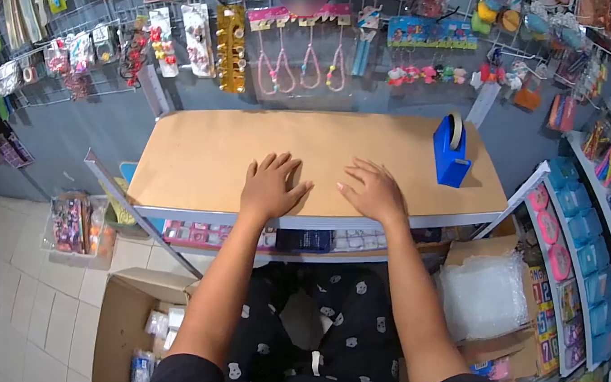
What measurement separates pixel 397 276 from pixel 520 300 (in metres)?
0.540

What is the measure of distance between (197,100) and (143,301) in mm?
719

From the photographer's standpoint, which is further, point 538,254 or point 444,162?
point 538,254

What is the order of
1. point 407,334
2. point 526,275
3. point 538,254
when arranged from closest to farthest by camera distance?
point 407,334 < point 526,275 < point 538,254

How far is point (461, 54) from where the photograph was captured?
1.753 feet

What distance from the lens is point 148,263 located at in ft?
3.863

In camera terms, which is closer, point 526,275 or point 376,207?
point 376,207

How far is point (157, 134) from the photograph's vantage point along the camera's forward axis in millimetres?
616

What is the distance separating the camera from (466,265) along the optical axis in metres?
0.671

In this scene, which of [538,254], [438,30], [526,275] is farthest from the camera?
[538,254]

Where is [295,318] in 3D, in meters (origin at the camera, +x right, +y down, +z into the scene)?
(-0.040, 0.587, 1.183)

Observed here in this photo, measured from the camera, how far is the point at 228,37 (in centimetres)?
51.7

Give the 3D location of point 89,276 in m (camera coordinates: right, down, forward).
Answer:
(-1.129, 0.487, 1.094)

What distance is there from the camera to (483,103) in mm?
617

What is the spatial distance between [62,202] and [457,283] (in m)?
1.810

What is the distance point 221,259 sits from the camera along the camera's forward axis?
1.384 feet

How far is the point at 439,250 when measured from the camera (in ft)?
2.183

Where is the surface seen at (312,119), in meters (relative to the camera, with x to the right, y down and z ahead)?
(0.017, -0.174, 0.663)

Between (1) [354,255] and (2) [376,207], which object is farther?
(1) [354,255]

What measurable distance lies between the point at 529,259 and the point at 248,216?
151.5 centimetres

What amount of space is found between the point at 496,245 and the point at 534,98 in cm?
46.9

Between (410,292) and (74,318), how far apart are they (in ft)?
4.923

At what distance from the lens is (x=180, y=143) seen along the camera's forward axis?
2.013 feet
